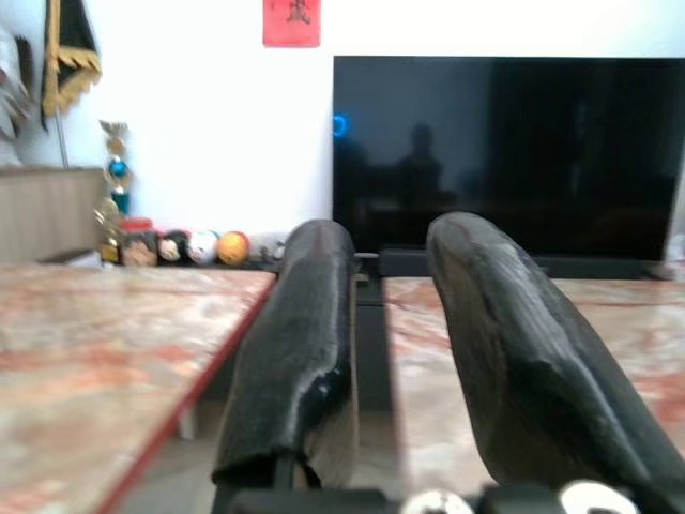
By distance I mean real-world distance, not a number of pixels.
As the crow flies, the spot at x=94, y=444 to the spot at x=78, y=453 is 1.3 centimetres.
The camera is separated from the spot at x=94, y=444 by 37.0 centimetres.
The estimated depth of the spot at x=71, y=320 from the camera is 63.1 centimetres.
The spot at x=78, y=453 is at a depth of 36.0 centimetres.
